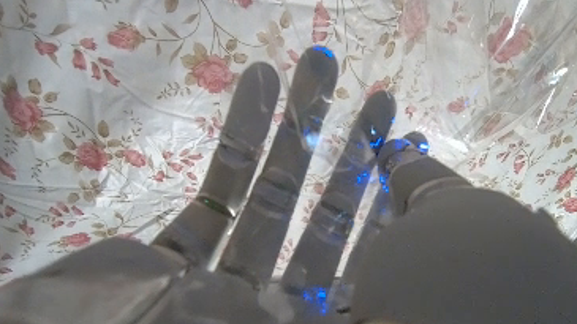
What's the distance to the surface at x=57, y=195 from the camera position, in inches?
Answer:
25.9 in
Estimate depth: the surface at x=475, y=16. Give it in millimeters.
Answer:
596 mm
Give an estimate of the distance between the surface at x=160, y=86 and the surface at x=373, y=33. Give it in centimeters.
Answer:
34.6 cm
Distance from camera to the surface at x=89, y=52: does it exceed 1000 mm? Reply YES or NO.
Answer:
NO
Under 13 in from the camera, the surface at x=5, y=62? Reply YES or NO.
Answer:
NO
